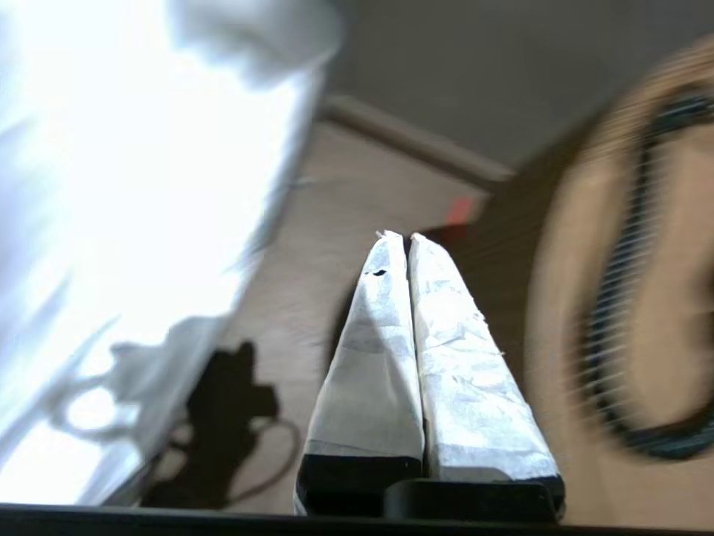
Q: what's the real distance the spot at pixel <82, 311> to the spot at pixel <152, 237>
Roughly is fine.
A: The distance from the spot at pixel <82, 311> to the spot at pixel <152, 237> is 4 cm.
Q: i need the depth for the spot at pixel <115, 391>
Roughly is fine.
A: The depth of the spot at pixel <115, 391> is 20 cm.
Q: Compute the depth of the spot at pixel <31, 125> in camera coordinates. Roughly is fine.
A: The z-distance from the camera to the spot at pixel <31, 125> is 15 cm.
